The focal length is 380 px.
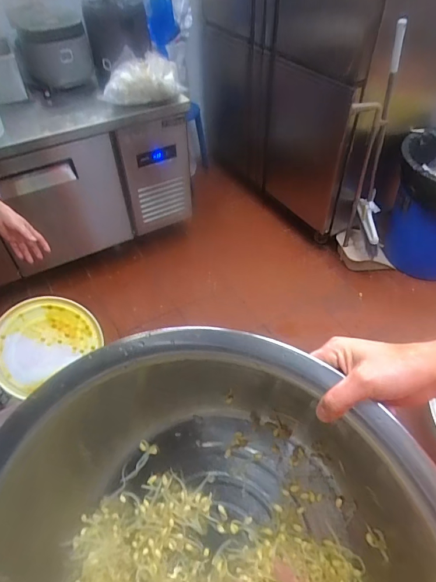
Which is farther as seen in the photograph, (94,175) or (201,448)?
(94,175)

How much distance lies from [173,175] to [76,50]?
591 millimetres

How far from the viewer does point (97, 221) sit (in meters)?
1.80

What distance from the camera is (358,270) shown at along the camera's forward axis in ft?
6.23

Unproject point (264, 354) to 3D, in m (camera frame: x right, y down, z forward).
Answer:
(0.048, 0.064, 0.388)

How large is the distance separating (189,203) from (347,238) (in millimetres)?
817

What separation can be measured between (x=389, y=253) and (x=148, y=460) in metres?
1.64

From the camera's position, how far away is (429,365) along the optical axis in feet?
1.09

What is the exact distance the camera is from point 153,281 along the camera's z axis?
2013 mm

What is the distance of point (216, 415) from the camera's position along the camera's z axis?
539 millimetres

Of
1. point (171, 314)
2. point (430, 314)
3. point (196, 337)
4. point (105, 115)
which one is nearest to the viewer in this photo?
point (196, 337)

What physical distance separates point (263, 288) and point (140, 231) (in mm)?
692

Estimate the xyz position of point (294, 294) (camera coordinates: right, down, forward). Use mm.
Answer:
(380, 16, 1894)

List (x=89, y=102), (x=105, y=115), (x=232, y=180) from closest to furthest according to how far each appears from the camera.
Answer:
(x=105, y=115) < (x=89, y=102) < (x=232, y=180)

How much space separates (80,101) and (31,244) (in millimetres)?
839

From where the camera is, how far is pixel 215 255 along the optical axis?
2.02 meters

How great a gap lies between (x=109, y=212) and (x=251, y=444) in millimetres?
1482

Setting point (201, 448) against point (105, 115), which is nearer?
point (201, 448)

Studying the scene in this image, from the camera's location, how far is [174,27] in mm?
1827

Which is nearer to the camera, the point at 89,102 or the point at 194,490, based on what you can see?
the point at 194,490

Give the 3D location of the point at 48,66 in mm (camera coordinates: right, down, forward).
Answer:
(-664, -876, 1493)

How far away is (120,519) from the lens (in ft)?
1.71

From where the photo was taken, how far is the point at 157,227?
77.90 inches
